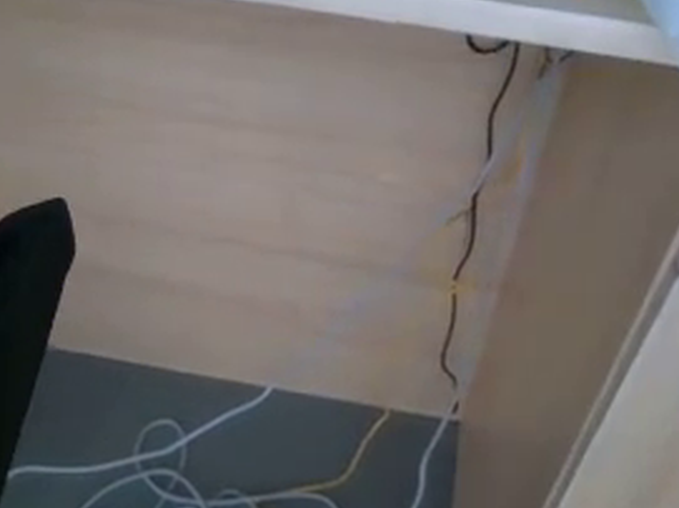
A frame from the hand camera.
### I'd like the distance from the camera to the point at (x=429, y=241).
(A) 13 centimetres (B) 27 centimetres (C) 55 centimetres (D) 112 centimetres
(D) 112 centimetres

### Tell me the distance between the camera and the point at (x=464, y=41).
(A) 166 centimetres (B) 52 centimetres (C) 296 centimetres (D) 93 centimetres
(D) 93 centimetres

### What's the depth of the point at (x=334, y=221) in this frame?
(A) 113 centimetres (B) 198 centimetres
(A) 113 centimetres

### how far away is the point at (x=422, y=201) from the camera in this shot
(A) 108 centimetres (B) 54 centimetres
(A) 108 centimetres

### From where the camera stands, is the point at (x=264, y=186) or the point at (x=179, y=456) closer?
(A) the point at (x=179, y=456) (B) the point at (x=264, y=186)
(B) the point at (x=264, y=186)

